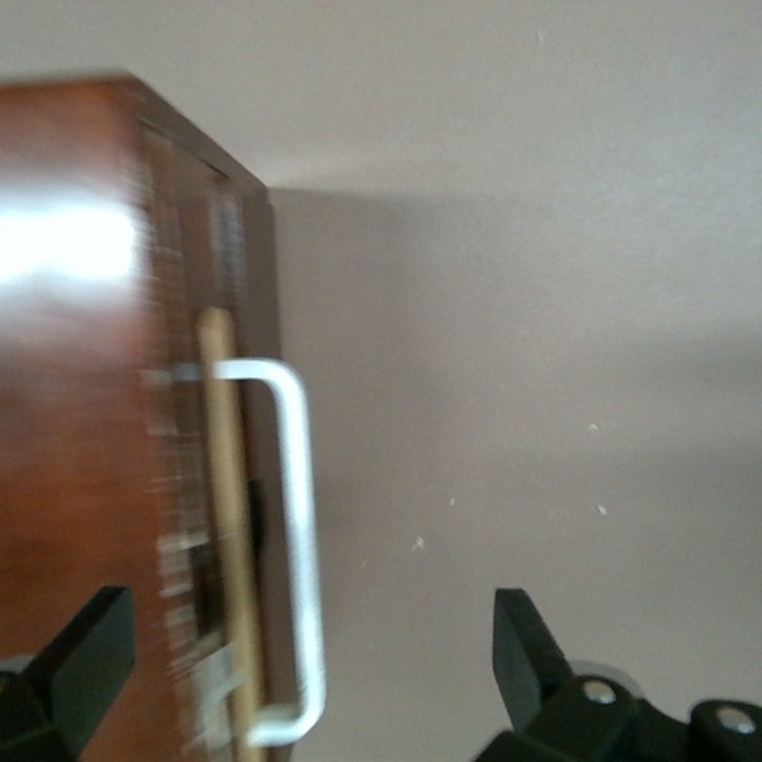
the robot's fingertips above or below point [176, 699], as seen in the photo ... above
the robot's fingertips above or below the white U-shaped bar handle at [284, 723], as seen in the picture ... above
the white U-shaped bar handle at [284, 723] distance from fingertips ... 5.9in
